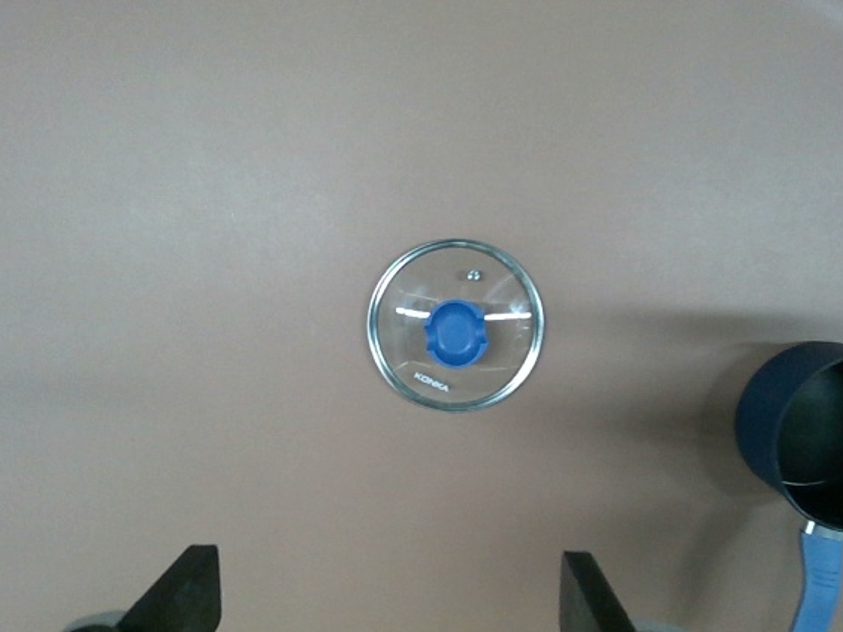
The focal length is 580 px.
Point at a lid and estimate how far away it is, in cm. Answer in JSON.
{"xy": [459, 324], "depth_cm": 52.3}
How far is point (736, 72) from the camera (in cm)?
53.4
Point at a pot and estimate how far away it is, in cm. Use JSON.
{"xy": [830, 437], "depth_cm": 58.4}
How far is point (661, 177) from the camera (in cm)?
55.2
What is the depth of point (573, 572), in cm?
13.8
